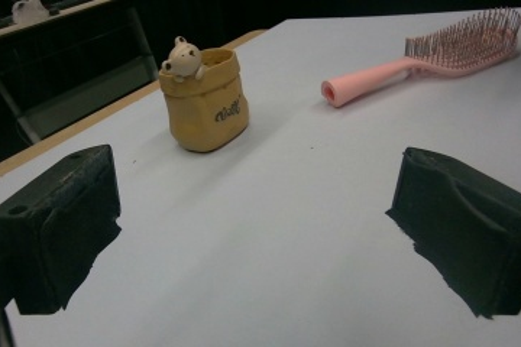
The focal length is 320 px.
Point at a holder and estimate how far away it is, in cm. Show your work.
Pixel: (207, 101)
Opposite edges: (193, 45), (215, 149)
Size in the image = √((215 − 193)² + (149 − 45)²) = 106 px
Physical size ≈ 9.7 cm
Distance = focal length × physical size / size in the image = 320 × 9.7 / 106 = 29.3 cm
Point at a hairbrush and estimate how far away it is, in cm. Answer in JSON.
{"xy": [427, 60], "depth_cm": 33.6}
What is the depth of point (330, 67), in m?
0.424
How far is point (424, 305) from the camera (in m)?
0.156
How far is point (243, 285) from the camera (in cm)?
18.7
